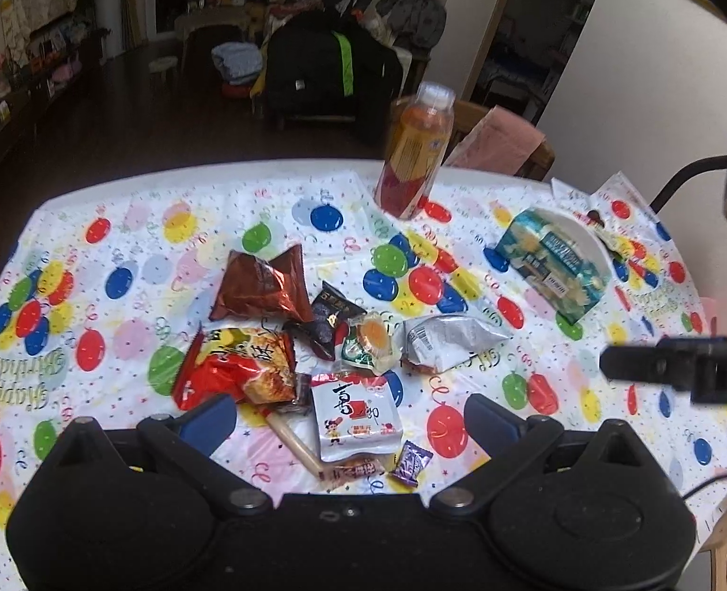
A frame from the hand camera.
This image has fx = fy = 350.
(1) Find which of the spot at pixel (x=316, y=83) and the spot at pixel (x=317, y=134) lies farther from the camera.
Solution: The spot at pixel (x=317, y=134)
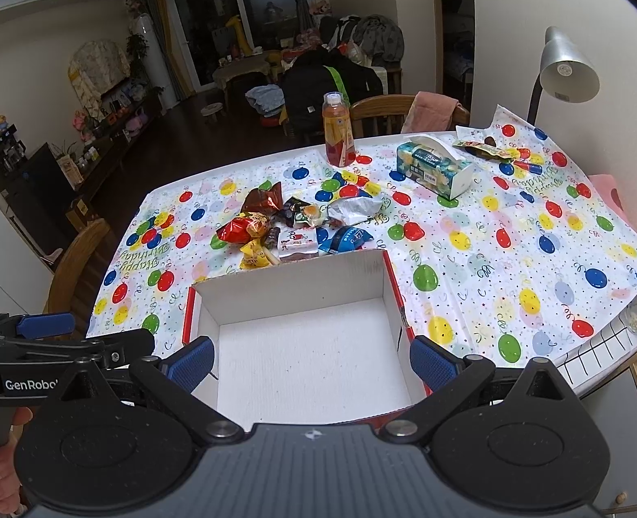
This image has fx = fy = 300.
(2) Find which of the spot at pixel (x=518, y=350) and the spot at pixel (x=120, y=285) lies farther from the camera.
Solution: The spot at pixel (x=120, y=285)
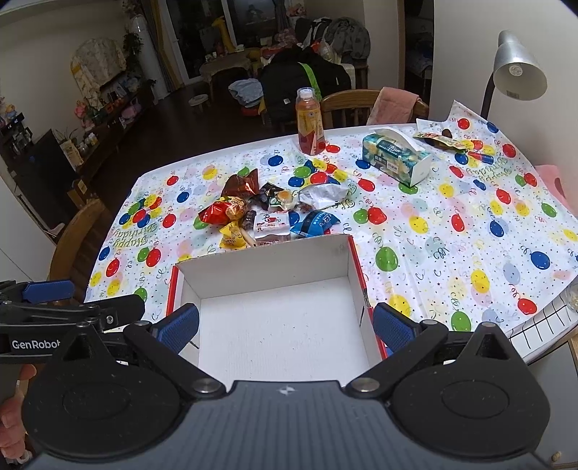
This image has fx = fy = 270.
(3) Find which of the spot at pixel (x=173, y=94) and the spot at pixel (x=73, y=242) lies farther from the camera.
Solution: The spot at pixel (x=173, y=94)
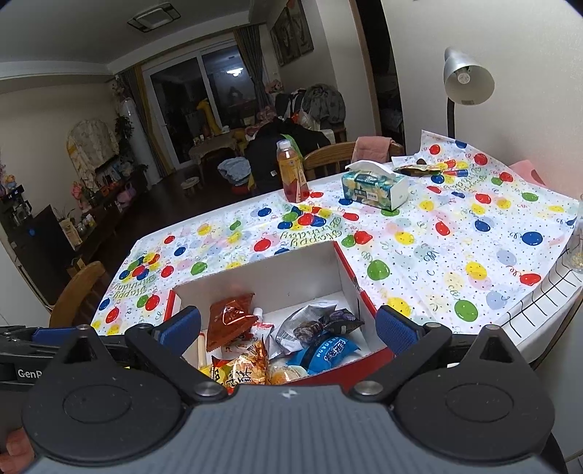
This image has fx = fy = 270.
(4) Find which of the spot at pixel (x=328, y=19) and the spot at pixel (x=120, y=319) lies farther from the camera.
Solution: The spot at pixel (x=328, y=19)
